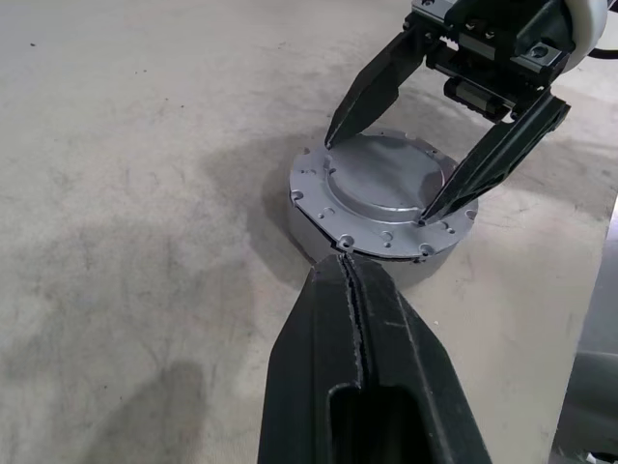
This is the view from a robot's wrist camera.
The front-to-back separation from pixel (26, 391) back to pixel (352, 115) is 48mm.
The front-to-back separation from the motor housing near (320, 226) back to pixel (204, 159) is 62mm.
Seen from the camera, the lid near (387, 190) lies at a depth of 172mm.
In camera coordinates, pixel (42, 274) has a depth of 171mm.
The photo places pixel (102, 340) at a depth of 155mm.
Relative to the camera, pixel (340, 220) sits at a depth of 167mm.
